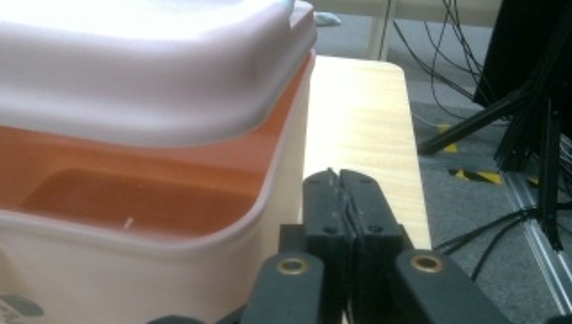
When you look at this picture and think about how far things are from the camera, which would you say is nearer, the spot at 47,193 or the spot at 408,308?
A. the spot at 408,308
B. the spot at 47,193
A
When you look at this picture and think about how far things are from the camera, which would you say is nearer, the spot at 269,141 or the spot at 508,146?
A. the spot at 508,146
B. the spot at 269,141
B
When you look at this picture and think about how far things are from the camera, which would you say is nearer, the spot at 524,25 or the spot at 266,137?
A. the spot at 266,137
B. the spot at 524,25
A
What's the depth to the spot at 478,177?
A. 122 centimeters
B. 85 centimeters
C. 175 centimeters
A
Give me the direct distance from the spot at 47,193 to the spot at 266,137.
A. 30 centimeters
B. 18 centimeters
B
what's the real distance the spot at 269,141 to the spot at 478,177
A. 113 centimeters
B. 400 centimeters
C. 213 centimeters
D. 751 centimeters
A
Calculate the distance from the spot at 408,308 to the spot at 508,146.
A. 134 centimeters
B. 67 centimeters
A
